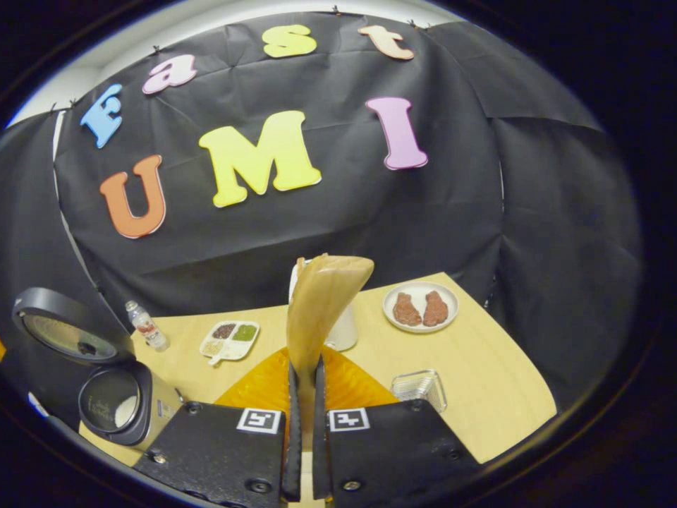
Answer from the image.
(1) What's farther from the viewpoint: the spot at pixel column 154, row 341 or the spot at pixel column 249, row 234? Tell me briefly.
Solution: That's the spot at pixel column 249, row 234.
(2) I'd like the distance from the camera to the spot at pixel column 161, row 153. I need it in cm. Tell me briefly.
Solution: 51.6 cm, roughly.
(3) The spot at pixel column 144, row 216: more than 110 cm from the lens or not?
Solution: no
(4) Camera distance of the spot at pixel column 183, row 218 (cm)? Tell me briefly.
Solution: It's roughly 60.8 cm from the lens.
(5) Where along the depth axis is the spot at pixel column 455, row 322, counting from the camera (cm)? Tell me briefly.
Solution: The spot at pixel column 455, row 322 sits about 48.0 cm away.
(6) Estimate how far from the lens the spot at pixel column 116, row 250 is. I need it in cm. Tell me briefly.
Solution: Roughly 55.2 cm from the viewpoint.
